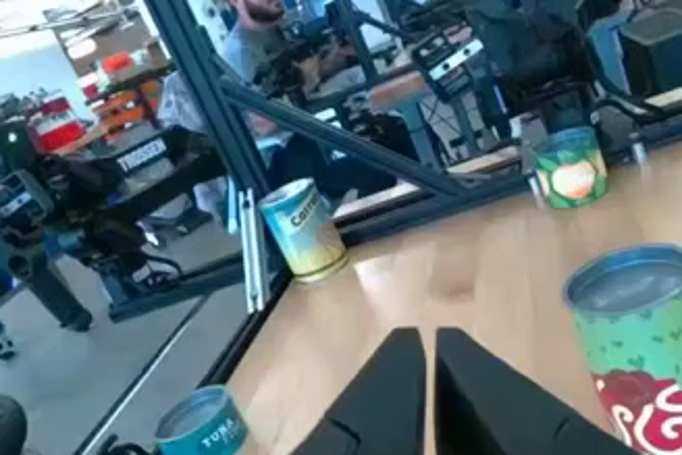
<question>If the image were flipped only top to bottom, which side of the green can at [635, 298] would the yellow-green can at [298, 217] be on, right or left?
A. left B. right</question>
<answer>A</answer>
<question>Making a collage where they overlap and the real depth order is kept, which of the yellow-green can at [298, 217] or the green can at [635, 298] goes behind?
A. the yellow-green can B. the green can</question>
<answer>A</answer>
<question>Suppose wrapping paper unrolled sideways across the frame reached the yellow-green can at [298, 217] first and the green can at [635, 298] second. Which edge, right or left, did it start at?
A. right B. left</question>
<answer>B</answer>
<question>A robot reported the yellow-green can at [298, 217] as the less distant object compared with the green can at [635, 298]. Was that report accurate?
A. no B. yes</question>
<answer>A</answer>
